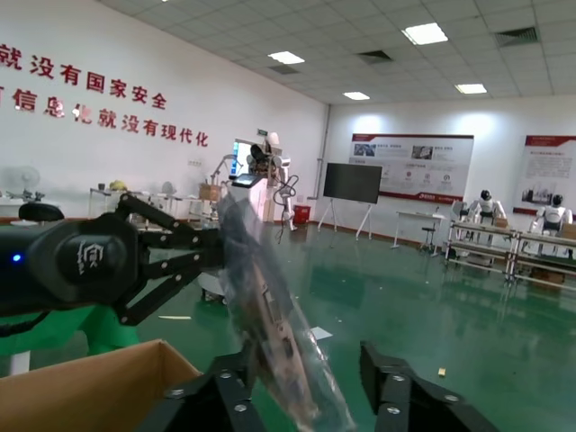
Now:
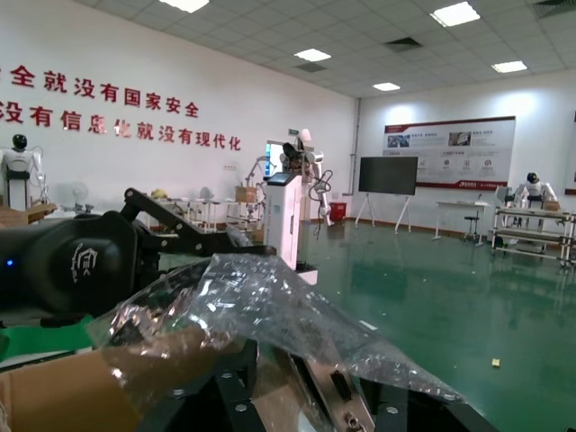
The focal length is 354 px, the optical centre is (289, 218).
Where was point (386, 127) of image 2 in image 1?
[354, 135]
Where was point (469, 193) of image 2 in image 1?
[427, 205]
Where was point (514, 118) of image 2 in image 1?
[472, 137]
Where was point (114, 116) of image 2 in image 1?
[74, 100]
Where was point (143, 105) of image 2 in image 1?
[107, 91]
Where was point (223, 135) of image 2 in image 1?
[190, 130]
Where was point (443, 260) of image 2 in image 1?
[399, 269]
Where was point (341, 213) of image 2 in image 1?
[305, 217]
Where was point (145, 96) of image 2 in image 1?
[109, 82]
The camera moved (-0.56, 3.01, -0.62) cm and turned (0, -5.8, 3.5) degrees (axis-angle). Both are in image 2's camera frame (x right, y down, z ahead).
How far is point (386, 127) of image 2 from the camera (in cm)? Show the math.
Same point in image 1: (354, 135)
Lens distortion: small
Without the rotation = (354, 135) rotated by (0, 5.8, -3.5) degrees = (386, 128)
Parallax in y = 128 - 127 = 1 px, too small to triangulate
Depth by eye ≈ 778.8 cm
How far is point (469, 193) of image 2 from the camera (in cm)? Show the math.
Same point in image 1: (427, 205)
Lens distortion: small
Without the rotation = (427, 205) rotated by (0, 5.8, -3.5) degrees = (469, 194)
Parallax in y = 194 - 193 = 1 px, too small to triangulate
Depth by eye ≈ 669.1 cm
